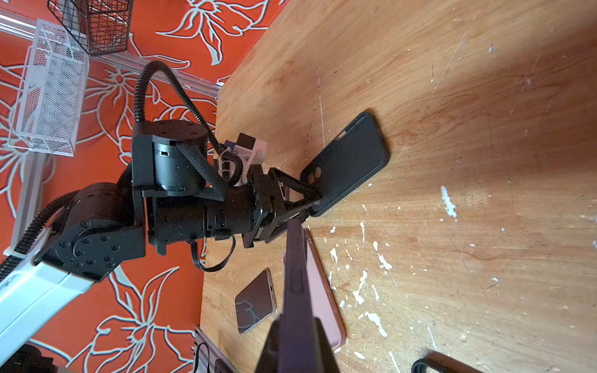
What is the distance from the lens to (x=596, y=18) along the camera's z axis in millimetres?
174

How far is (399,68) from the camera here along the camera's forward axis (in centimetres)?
29.8

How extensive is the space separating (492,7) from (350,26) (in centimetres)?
18.8

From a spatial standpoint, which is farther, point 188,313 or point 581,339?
point 188,313

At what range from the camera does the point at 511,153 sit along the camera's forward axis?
20.5 centimetres

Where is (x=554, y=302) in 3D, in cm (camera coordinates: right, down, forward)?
(17.0, 7.2, 17.7)

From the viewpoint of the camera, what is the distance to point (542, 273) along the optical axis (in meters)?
0.18

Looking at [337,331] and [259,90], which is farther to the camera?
[259,90]

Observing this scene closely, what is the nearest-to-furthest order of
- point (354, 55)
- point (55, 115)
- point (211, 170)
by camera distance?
point (211, 170) → point (354, 55) → point (55, 115)

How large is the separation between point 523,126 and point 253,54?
0.62m

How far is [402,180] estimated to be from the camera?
280 mm

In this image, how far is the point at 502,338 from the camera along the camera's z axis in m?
0.20

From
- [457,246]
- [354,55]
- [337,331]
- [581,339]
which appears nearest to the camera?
[581,339]

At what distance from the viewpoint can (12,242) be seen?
23.82 inches

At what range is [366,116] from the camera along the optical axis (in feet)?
1.07

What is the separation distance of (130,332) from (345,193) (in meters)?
0.74

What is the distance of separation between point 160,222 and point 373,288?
23.8 cm

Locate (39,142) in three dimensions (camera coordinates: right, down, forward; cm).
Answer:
(-59.7, -9.6, 59.9)

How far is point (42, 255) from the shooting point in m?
0.23

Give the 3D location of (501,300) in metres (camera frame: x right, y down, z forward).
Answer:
(0.153, 0.080, 0.201)

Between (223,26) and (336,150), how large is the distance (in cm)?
50.8

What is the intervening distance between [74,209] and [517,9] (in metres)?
0.42

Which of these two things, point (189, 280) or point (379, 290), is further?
point (189, 280)
